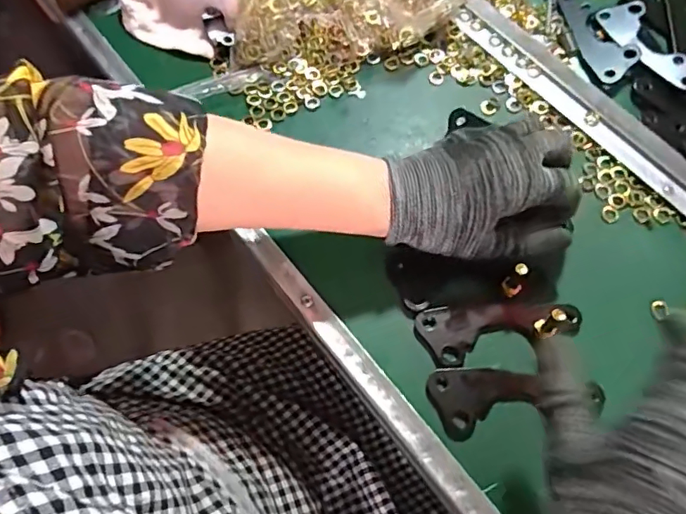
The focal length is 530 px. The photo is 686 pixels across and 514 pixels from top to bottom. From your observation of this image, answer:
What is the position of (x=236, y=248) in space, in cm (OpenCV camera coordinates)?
(-24.6, -1.9, 126.0)

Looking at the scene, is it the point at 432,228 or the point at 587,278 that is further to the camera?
the point at 587,278

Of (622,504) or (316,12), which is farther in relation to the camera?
(316,12)

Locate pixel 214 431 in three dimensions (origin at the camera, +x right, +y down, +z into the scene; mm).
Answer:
(-97, 132, 404)

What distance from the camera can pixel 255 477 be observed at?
38.9 cm

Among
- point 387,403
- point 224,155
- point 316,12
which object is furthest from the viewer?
point 316,12

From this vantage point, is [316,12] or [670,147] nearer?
[670,147]

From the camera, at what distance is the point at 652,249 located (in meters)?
0.383

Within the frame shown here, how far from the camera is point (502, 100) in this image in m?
0.444

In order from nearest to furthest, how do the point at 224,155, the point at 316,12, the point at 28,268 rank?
1. the point at 28,268
2. the point at 224,155
3. the point at 316,12

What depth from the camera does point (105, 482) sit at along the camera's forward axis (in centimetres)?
23.3

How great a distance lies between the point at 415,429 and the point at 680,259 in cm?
23.1

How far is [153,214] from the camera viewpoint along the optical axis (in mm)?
291

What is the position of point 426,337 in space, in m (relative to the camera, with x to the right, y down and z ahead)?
(0.057, 0.055, 0.359)

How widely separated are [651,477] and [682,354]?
2.29 inches

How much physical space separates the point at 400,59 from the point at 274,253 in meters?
0.212

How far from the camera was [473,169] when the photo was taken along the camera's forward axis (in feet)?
1.091

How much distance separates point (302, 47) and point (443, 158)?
0.190 metres

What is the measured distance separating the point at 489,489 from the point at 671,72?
0.362 metres

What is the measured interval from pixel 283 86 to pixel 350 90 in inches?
2.22

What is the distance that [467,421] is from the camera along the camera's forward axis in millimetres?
334

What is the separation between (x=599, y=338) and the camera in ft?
1.154

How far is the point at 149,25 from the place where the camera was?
0.490 metres
